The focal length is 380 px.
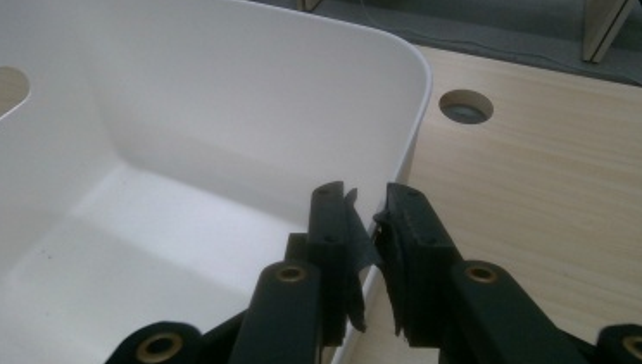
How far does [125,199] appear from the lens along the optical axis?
29.7cm

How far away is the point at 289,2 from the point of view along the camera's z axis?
177.8 cm

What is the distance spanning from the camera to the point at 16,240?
0.856ft

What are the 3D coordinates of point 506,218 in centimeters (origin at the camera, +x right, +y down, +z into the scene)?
(13.8, 2.7, 27.4)

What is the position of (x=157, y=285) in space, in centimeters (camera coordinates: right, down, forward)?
(-11.0, 7.0, 25.3)

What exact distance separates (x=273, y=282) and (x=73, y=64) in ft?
0.885

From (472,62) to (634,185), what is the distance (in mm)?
185

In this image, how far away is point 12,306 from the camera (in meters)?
0.247

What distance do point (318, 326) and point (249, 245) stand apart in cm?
21.6

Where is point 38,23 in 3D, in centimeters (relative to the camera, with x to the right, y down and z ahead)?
(-17.7, -10.0, 24.1)

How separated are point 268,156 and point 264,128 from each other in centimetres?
2.2

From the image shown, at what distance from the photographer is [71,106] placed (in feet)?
0.882

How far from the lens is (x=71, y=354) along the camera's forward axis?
228 mm

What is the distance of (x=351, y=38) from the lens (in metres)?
0.186

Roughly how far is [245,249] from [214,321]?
52 millimetres

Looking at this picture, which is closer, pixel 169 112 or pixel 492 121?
pixel 169 112

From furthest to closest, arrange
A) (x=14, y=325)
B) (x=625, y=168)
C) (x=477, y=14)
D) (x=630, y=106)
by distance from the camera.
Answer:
(x=477, y=14), (x=630, y=106), (x=625, y=168), (x=14, y=325)

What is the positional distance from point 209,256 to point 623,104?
386 mm

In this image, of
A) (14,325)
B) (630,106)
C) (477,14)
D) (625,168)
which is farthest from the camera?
(477,14)

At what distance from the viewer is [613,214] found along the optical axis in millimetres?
269

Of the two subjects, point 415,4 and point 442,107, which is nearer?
point 442,107

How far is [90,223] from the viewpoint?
0.285 meters
